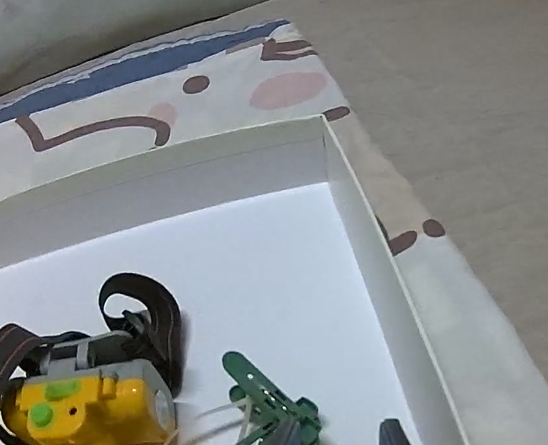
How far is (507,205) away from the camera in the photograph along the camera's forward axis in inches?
12.01

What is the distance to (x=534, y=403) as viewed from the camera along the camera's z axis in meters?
0.177

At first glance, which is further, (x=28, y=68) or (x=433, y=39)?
(x=28, y=68)

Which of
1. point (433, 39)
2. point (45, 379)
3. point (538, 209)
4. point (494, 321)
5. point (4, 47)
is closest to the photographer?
point (45, 379)

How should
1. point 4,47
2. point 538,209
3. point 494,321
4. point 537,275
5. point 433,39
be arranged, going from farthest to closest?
1. point 4,47
2. point 433,39
3. point 538,209
4. point 537,275
5. point 494,321

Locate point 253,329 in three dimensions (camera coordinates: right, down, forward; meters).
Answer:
(-0.011, 0.054, 0.246)

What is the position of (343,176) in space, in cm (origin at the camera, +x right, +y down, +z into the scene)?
(3.8, -2.6, 26.8)

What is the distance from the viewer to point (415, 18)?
0.537 meters

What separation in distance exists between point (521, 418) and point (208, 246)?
7.71 inches

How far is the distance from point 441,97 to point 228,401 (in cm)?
32.0

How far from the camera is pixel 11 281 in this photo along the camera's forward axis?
301 millimetres

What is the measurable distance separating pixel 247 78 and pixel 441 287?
0.271 metres

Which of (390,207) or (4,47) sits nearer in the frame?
(390,207)

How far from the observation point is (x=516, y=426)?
17.2 centimetres

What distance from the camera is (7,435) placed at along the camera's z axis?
18.3 cm

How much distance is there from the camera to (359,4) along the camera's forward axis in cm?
57.9

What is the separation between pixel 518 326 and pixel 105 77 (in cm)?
45.7

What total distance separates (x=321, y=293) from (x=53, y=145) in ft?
0.958

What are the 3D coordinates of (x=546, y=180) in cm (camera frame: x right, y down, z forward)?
(19.5, -3.8, 31.8)

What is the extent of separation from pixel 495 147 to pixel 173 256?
0.816 feet

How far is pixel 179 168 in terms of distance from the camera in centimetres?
30.1

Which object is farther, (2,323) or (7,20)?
(7,20)

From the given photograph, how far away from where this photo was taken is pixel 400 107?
0.400 metres
